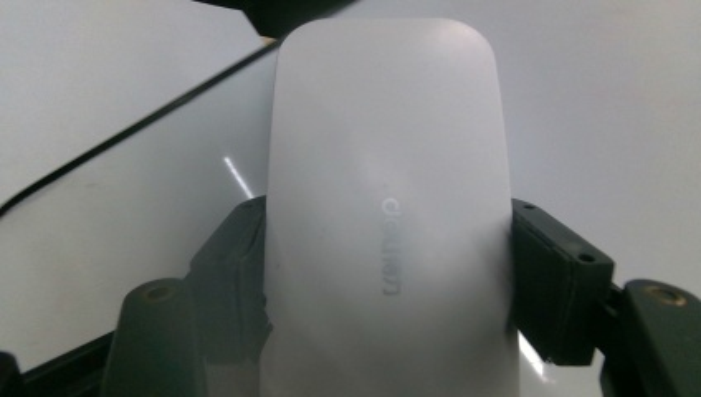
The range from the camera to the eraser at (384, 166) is 8.8 centimeters.
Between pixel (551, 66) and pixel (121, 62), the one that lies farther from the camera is pixel (121, 62).
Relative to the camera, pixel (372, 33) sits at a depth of 9.7 centimeters.
